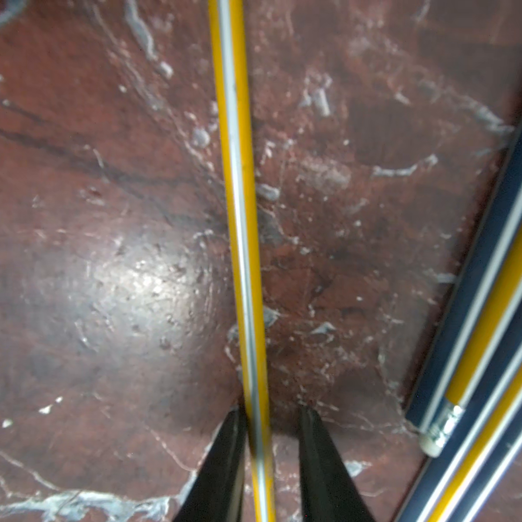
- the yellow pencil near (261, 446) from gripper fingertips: 0.007 metres
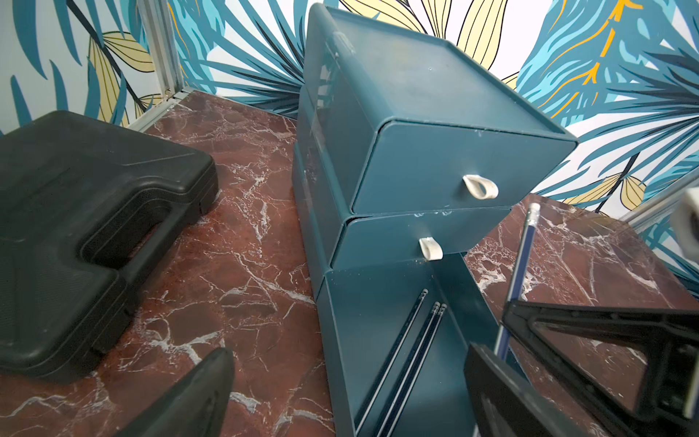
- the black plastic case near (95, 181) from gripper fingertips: 0.301 metres
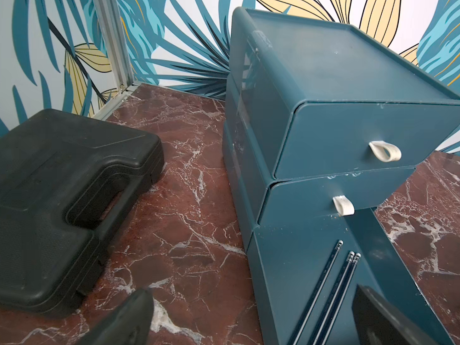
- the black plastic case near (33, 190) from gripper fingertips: 0.285 metres
